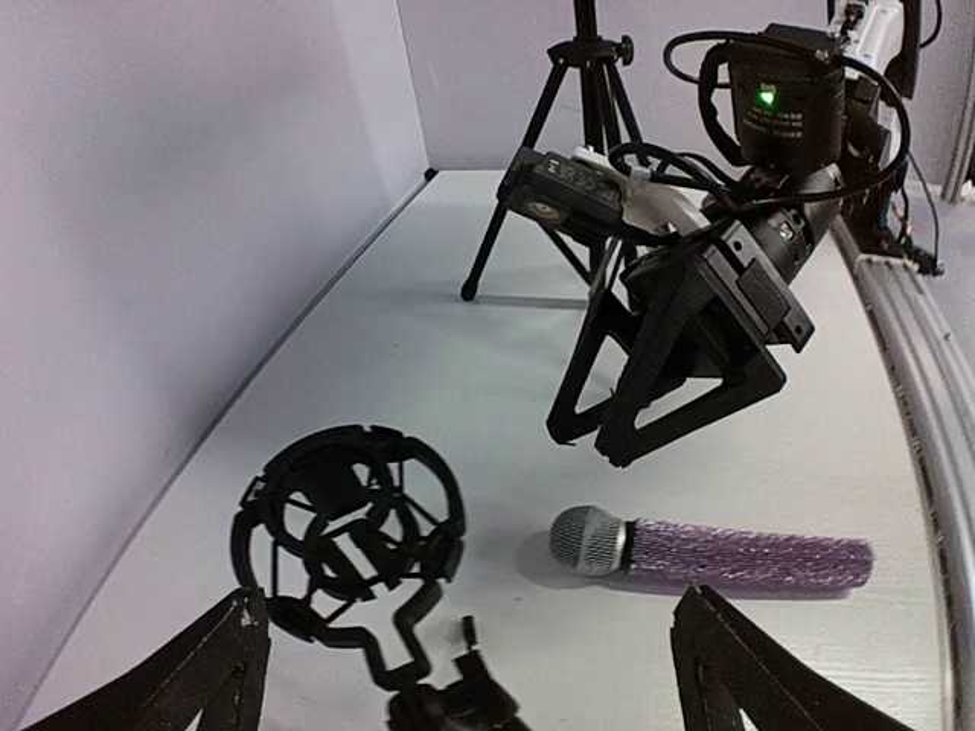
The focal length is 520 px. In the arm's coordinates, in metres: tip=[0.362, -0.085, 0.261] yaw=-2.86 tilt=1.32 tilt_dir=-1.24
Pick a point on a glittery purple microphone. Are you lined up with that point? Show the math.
Glittery purple microphone: pixel (590, 541)
Spot straight below the gripper: (516, 695)
Offset right in the image ≈ 0.036 m
Offset up in the image ≈ 0.136 m
Image right, in the arm's axes = (cos(yaw), sin(yaw)) = (cos(-2.86), sin(-2.86)) = (-0.961, -0.278)
Image up, in the arm's axes = (-sin(yaw), cos(yaw)) = (0.278, -0.961)
Move = offset right * image right + offset up * image up = 0.036 * (-0.961, -0.278) + 0.136 * (0.278, -0.961) = (0.003, -0.141) m
New position = tip + move = (0.362, -0.085) + (0.003, -0.141) = (0.365, -0.226) m
Distance to move = sqrt(0.003^2 + (-0.141)^2) = 0.141 m
Lined up (within 0.02 m)? 0.141 >= 0.02, so no
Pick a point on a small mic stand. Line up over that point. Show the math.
Small mic stand: pixel (590, 54)
Spot straight below the gripper: (516, 695)
Offset right in the image ≈ 0.109 m
Offset up in the image ≈ 0.427 m
Image right, in the arm's axes = (cos(yaw), sin(yaw)) = (cos(-2.86), sin(-2.86)) = (-0.961, -0.278)
Image up, in the arm's axes = (-sin(yaw), cos(yaw)) = (0.278, -0.961)
Move = offset right * image right + offset up * image up = 0.109 * (-0.961, -0.278) + 0.427 * (0.278, -0.961) = (0.014, -0.441) m
New position = tip + move = (0.362, -0.085) + (0.014, -0.441) = (0.376, -0.526) m
Distance to move = sqrt(0.014^2 + (-0.441)^2) = 0.441 m
Lined up to begin with (within 0.02 m)? 0.441 >= 0.02, so no
